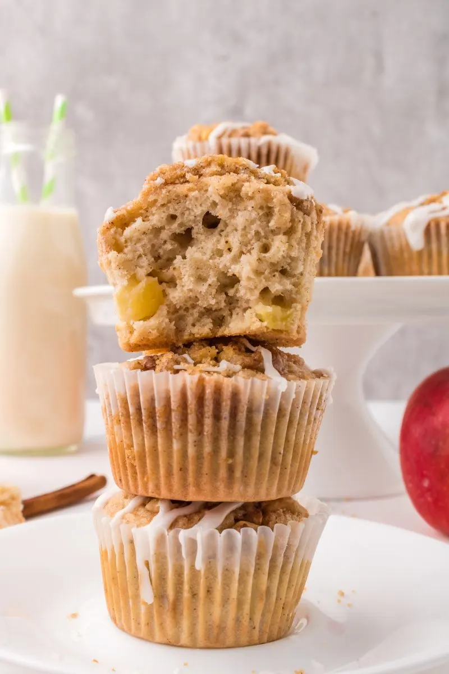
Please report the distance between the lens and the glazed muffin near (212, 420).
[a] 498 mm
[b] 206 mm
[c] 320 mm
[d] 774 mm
[c] 320 mm

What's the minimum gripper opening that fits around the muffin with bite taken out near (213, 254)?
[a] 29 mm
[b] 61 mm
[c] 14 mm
[b] 61 mm

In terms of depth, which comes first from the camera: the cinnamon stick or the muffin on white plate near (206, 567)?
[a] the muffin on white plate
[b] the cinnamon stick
[a] the muffin on white plate

